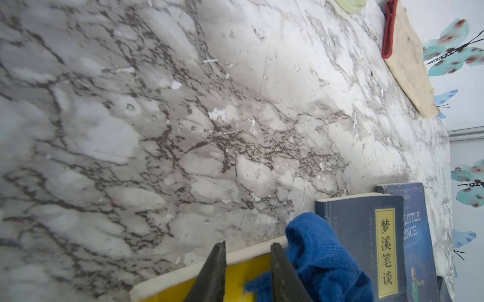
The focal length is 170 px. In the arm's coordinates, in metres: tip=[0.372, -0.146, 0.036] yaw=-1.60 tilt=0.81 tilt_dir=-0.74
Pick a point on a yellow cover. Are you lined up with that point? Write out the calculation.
Yellow cover: pixel (243, 277)
Spot straight below the gripper: (225, 238)
Gap right in the image: about 0.000 m
Gap up in the image: about -0.014 m
Image right, in the arm's axes = (cos(yaw), sin(yaw)) = (cos(-1.60), sin(-1.60)) = (-0.029, -1.000)
Image up, in the arm's axes = (-sin(yaw), cos(yaw)) = (1.000, -0.029)
Move = gap right * image right + gap up * image up = 0.000 * (-0.029, -1.000) + (-0.014) * (1.000, -0.029) = (-0.014, 0.000) m
Target = tip + move = (0.372, -0.146) + (-0.014, 0.000) = (0.358, -0.146) m
Distance to move = sqrt((-0.014)^2 + 0.000^2) = 0.014 m
Lined up (within 0.02 m)? 0.014 < 0.02, so yes
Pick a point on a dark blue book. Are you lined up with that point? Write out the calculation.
Dark blue book: pixel (361, 229)
Spot straight below the gripper: (225, 238)
Gap right in the image: about 0.150 m
Gap up in the image: about -0.016 m (measured in the arm's xy plane; from this camera angle, the point appears above the landing spot)
Image right, in the arm's axes = (cos(yaw), sin(yaw)) = (cos(-1.60), sin(-1.60)) = (-0.029, -1.000)
Image up, in the arm's axes = (-sin(yaw), cos(yaw)) = (1.000, -0.029)
Move = gap right * image right + gap up * image up = 0.150 * (-0.029, -1.000) + (-0.016) * (1.000, -0.029) = (-0.020, -0.150) m
Target = tip + move = (0.372, -0.146) + (-0.020, -0.150) = (0.352, -0.296) m
Distance to move = sqrt((-0.020)^2 + (-0.150)^2) = 0.151 m
Lined up (within 0.02 m)? 0.151 >= 0.02, so no
